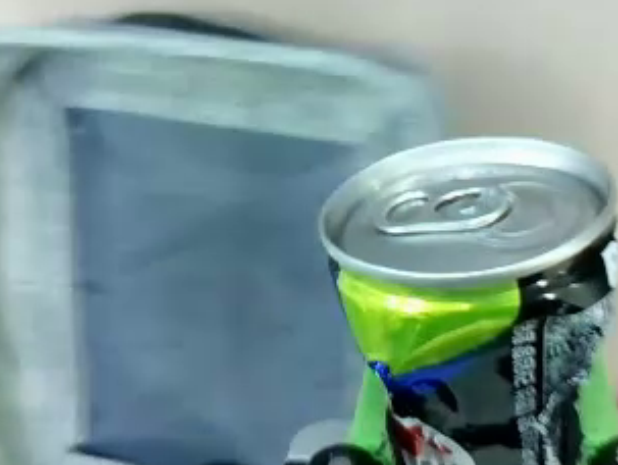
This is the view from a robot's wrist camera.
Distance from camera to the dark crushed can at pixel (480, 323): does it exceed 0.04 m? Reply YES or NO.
YES

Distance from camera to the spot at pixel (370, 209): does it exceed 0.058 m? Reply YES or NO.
YES

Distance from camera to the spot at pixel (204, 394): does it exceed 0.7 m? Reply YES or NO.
NO

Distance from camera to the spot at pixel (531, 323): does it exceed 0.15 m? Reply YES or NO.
NO

